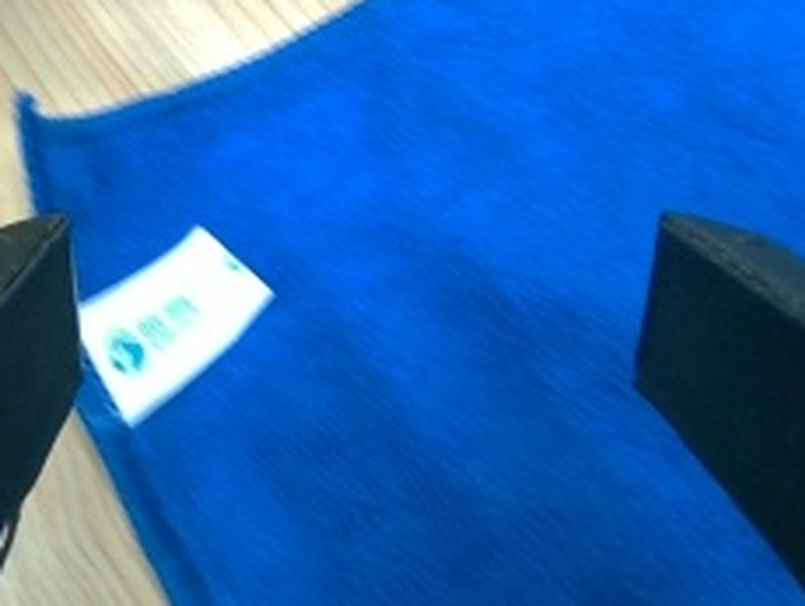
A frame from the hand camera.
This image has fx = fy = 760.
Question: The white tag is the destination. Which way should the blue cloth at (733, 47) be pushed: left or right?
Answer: left

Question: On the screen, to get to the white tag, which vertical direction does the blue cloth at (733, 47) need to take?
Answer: down

